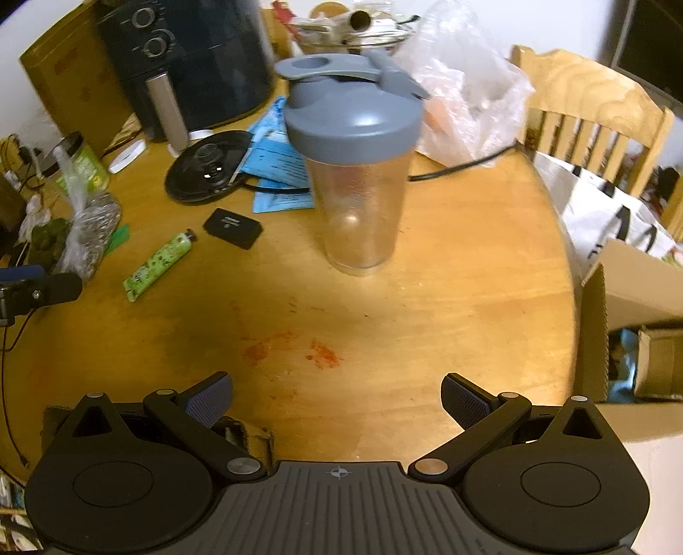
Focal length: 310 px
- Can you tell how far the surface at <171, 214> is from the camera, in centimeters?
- 34.6cm
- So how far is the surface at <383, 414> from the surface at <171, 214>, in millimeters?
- 326mm
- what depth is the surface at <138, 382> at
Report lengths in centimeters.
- 26.1cm
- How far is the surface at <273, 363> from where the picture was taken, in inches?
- 10.4in
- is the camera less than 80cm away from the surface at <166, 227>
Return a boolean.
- true
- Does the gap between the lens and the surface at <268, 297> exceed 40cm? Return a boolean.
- false
